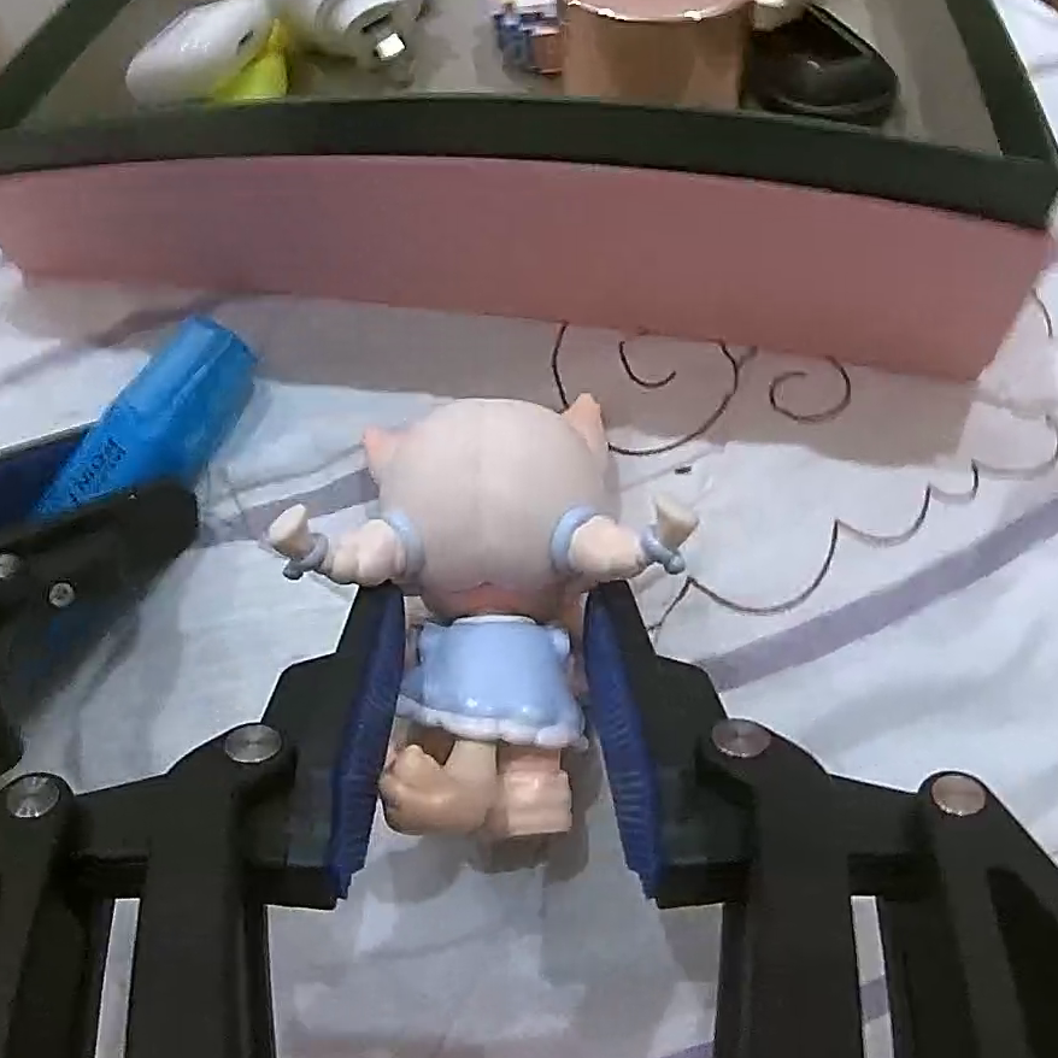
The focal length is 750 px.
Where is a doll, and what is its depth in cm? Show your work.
Position in the image: (493, 527)
Opposite edges: (433, 412), (573, 746)
Span in the image = √((573 - 433)² + (746 - 412)²) = 362 px
Actual span ≈ 5.6 cm
Depth = focal length × actual span / span in the image = 750 × 5.6 / 362 = 11.6 cm
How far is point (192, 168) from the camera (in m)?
0.15
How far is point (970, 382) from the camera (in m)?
0.14
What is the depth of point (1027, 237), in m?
0.10
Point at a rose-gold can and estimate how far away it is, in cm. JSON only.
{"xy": [654, 10], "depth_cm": 13.5}
